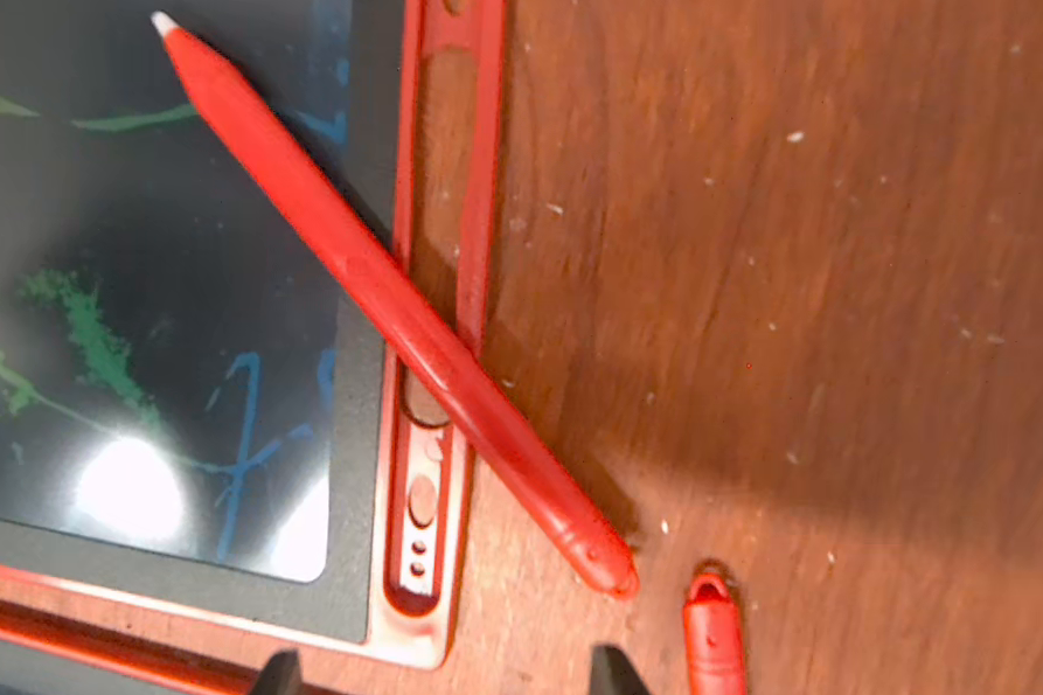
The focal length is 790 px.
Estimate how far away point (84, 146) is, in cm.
14.0
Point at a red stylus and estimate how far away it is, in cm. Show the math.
Location: (222, 96)
Endpoints: (155, 15), (632, 593)
Size in the image = sqrt((632 - 155)^2 + (593 - 15)^2) = 749 px
Actual size: about 12.0 cm
Distance = focal length * actual size / size in the image = 790 * 12.0 / 749 = 12.7 cm
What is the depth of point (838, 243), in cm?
11.9
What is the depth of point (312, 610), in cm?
14.3
